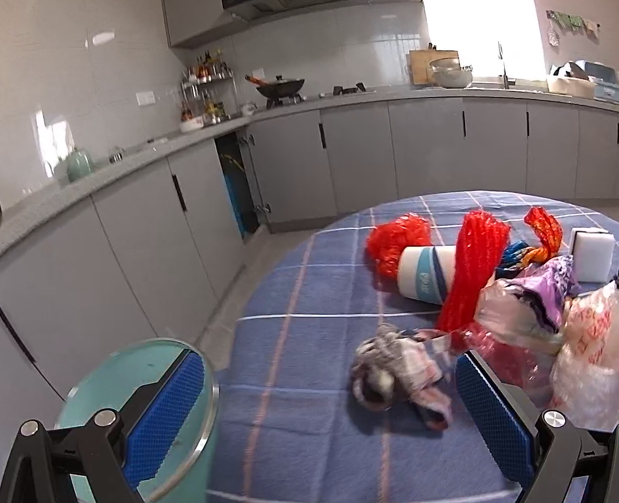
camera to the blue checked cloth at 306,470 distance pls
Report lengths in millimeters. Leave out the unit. 162
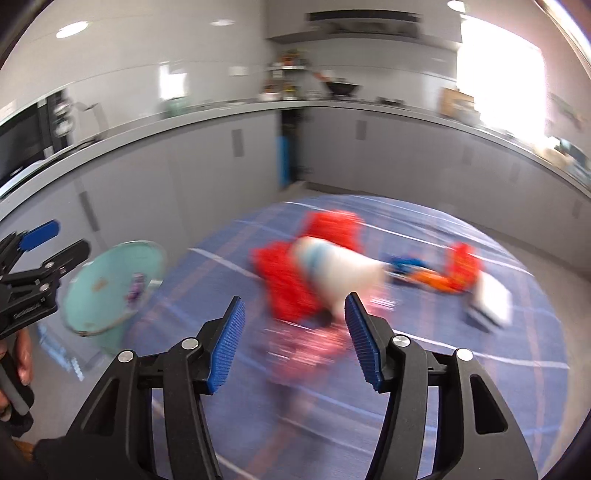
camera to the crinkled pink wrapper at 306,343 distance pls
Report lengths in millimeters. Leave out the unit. 190
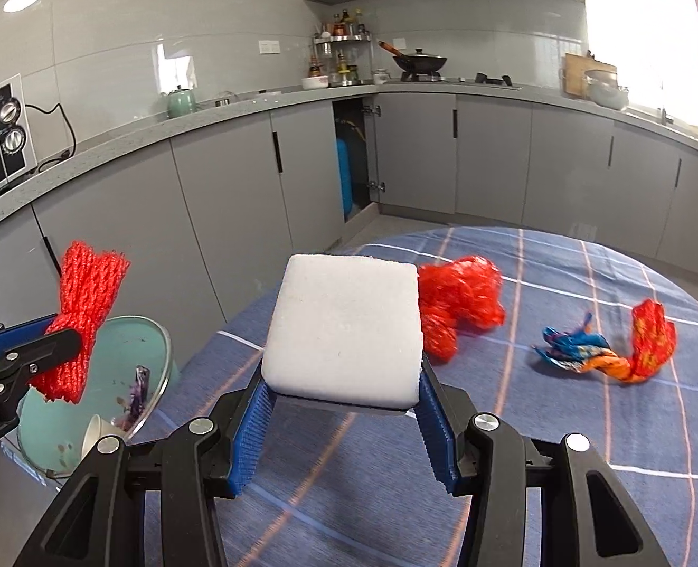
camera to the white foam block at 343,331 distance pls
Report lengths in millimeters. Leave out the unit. 111
